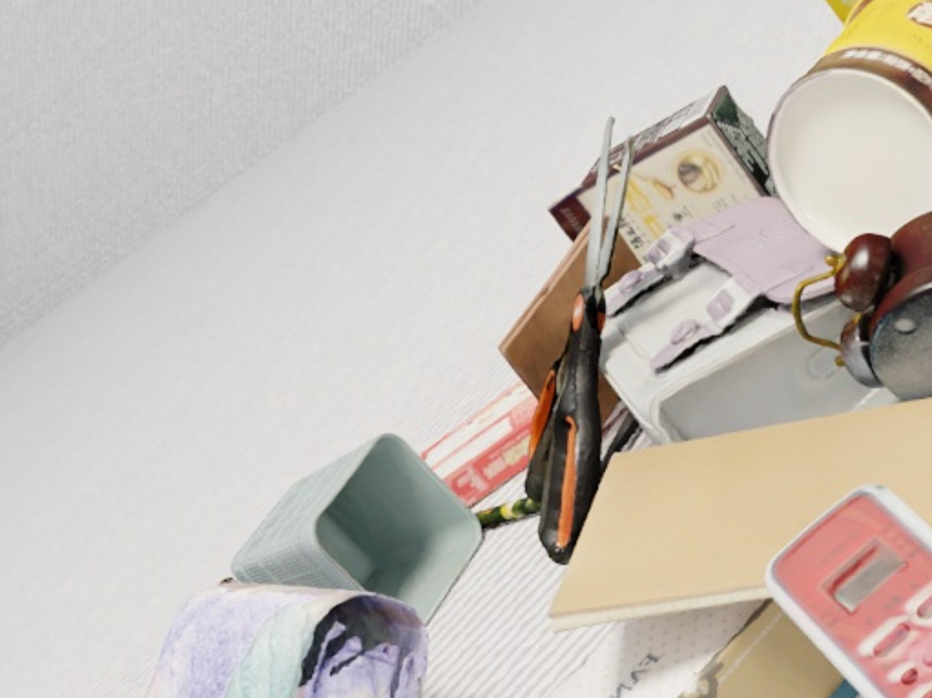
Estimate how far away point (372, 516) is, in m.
0.933
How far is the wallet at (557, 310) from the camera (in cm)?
95.7
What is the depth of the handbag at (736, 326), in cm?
84.6
